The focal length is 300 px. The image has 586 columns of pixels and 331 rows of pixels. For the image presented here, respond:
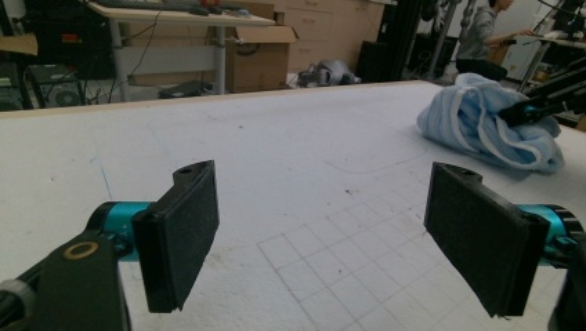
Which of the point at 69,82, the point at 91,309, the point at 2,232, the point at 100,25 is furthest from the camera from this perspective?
the point at 100,25

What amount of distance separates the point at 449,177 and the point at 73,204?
232 millimetres

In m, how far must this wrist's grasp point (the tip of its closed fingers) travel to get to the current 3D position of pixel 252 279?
0.088

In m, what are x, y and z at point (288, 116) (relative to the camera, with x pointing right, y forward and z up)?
(-0.007, 0.397, 0.065)

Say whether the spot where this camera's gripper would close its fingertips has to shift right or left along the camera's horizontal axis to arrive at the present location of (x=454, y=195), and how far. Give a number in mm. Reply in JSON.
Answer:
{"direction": "right", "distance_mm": 38}

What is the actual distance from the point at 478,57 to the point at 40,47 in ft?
12.502

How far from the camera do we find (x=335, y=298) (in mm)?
166

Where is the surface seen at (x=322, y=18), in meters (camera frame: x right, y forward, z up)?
(0.282, 2.866, 1.412)

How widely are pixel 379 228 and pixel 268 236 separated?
0.272ft

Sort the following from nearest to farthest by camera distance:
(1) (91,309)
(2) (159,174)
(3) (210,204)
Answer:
(1) (91,309)
(3) (210,204)
(2) (159,174)

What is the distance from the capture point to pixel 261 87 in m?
2.546

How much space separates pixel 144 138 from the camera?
0.980 feet

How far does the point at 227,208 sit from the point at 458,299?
0.160 metres

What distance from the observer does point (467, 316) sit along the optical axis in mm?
166

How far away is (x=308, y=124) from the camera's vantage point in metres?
0.380

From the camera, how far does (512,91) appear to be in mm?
333

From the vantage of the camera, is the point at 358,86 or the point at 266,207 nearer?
the point at 266,207

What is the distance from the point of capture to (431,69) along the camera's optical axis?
325.7 cm

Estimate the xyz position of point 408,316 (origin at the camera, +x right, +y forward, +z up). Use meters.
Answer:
(0.063, 0.162, -0.082)

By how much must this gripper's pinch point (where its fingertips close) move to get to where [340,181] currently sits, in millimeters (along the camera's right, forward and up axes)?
(34, 160, -7)

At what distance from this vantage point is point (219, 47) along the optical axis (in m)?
1.858

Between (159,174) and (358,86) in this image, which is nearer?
(159,174)

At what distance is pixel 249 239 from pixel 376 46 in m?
3.098

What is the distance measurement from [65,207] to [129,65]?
1.694 metres

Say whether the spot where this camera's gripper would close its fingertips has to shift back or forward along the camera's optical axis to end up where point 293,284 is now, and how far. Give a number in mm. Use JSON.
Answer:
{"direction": "forward", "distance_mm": 58}

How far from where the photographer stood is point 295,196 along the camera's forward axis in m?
0.245

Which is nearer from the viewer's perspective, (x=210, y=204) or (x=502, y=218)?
(x=502, y=218)
